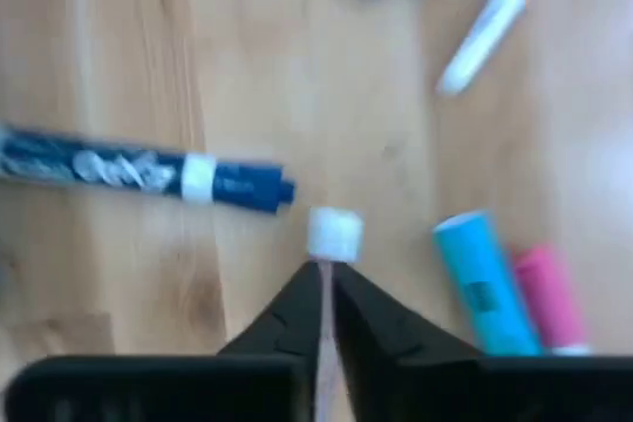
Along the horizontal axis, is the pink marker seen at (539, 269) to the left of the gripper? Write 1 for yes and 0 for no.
0
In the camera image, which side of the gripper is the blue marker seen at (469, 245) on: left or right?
Right.
